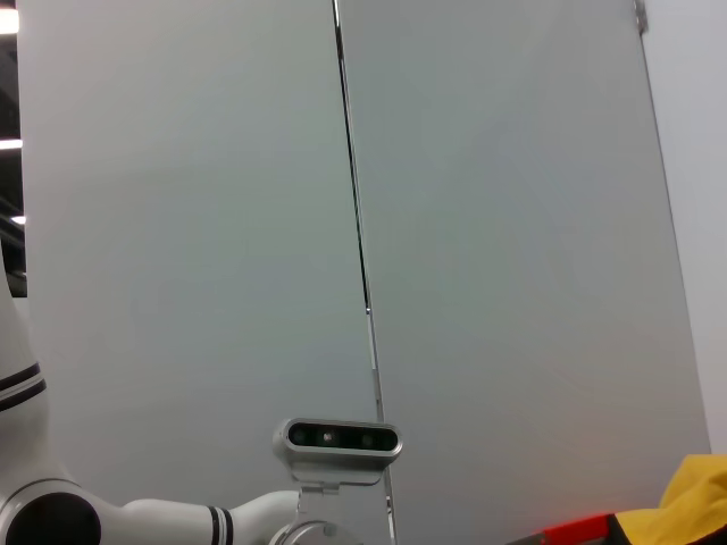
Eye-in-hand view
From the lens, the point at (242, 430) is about 75.4 centimetres away.
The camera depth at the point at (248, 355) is 77.3 centimetres.
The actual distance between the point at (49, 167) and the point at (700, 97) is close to 77.4 centimetres.
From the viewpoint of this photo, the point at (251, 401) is 76.2 centimetres away.
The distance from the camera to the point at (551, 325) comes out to 81.8 centimetres.
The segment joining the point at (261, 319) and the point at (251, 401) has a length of 9.2 centimetres.
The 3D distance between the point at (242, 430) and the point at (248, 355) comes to 8.2 centimetres.
